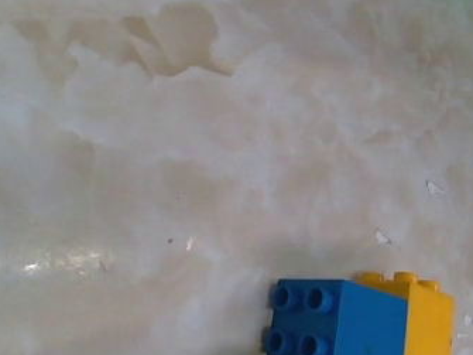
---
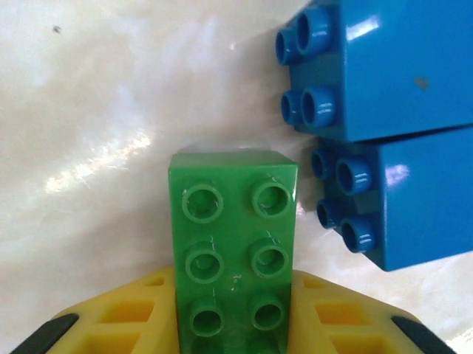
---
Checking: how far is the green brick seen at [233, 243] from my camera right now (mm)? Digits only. 73
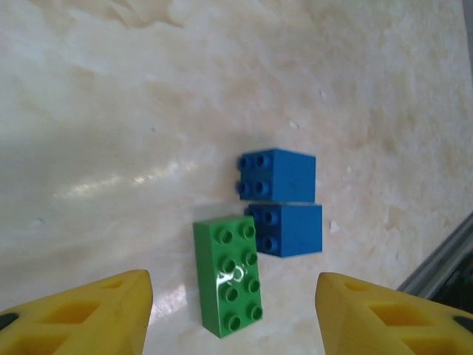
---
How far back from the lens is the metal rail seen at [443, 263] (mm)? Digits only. 390
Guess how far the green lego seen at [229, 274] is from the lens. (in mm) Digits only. 158
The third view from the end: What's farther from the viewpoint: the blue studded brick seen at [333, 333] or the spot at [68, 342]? blue studded brick seen at [333, 333]
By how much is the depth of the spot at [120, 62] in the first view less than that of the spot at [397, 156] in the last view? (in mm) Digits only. 147
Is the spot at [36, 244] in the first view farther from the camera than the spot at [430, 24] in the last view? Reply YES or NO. NO.
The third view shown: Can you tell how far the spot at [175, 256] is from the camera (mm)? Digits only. 165
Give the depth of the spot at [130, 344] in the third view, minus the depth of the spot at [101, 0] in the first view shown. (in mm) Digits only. -103
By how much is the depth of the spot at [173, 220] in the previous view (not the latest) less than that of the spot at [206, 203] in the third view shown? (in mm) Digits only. 108
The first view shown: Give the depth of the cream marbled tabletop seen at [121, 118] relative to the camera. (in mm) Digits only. 178
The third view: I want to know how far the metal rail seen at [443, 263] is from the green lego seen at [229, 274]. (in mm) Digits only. 376
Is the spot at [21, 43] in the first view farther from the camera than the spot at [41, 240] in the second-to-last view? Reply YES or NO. YES.
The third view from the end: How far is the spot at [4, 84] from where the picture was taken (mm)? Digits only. 155
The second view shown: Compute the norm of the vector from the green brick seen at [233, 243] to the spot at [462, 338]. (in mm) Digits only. 118
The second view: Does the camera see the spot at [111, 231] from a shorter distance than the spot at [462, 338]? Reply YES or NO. YES.
